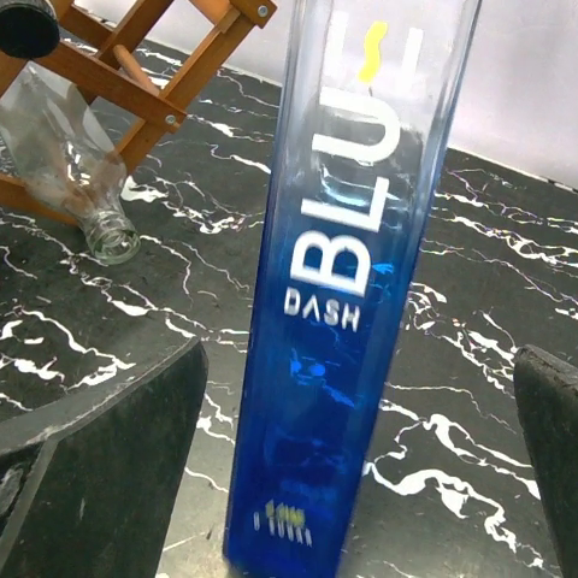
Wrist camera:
If the blue bottle seen at <378, 53> were moved slightly rightward in the frame, would it get farther from the corked wine bottle seen at <23, 42> in the image?
A: yes
B: no
A
To approach the corked wine bottle seen at <23, 42> from the side away from the blue bottle seen at <378, 53>, do I come in from the right or left, in the camera view?
A: left
B: right
A
